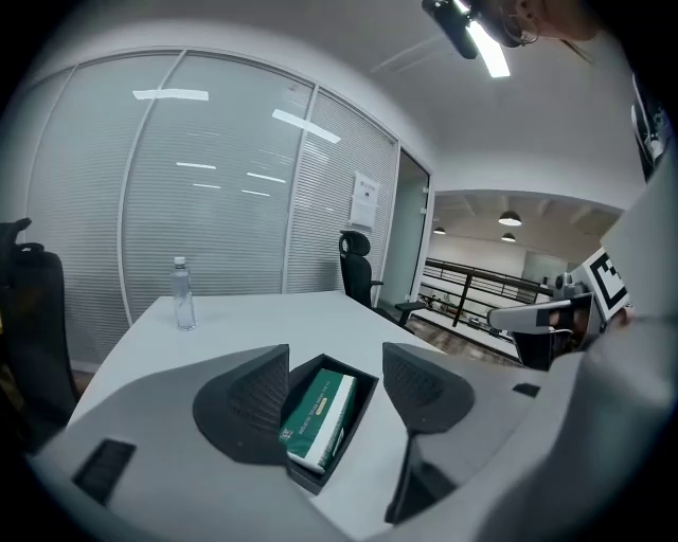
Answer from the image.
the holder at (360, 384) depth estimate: 26.2 cm.
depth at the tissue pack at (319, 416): 17.7 cm.
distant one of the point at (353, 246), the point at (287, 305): The point at (353, 246).
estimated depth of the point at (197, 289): 80.7 cm.
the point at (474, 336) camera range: 177.0 cm.
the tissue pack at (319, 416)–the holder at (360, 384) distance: 11.1 cm.
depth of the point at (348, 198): 130.8 cm.
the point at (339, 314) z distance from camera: 70.6 cm.
